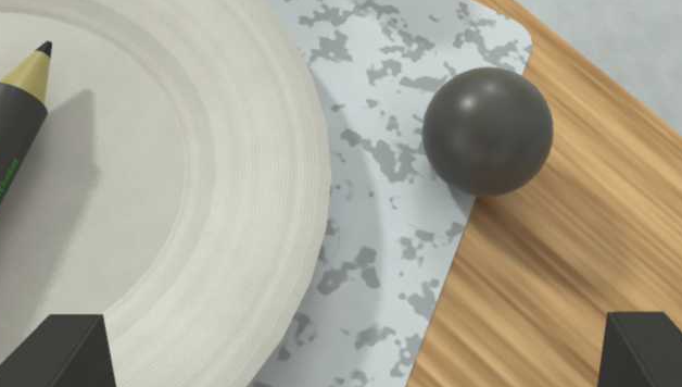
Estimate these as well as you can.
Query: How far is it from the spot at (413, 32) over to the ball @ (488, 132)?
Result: 6.6 cm
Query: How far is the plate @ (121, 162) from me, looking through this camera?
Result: It's 18.1 cm away.
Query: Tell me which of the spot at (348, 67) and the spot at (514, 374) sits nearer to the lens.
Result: That's the spot at (514, 374).
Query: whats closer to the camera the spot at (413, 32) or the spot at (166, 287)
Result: The spot at (166, 287) is nearer.
